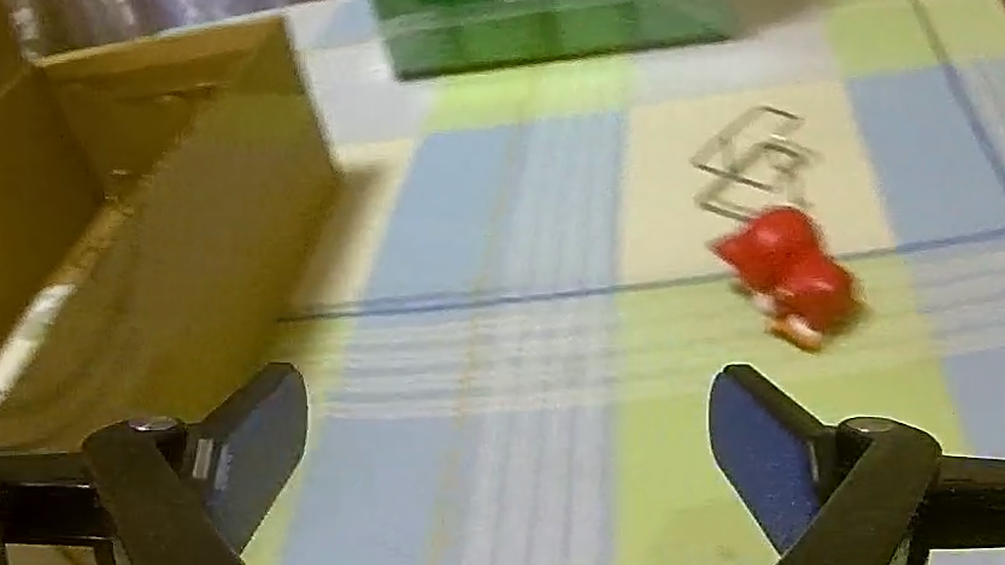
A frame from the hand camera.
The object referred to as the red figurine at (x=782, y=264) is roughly 0.065 m long.
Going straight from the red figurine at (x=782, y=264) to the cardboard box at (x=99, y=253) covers 0.305 m.
